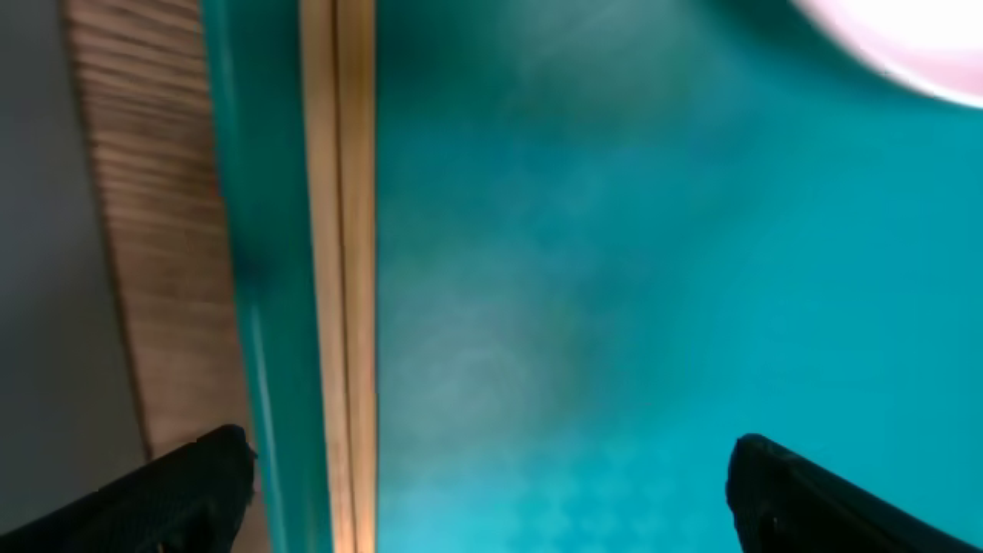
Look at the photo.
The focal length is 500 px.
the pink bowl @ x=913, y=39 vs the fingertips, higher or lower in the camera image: higher
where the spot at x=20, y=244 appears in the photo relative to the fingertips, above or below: above
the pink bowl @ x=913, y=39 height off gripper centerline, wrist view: up: 72 mm
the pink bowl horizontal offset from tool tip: right: 83 mm
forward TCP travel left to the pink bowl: 37 mm
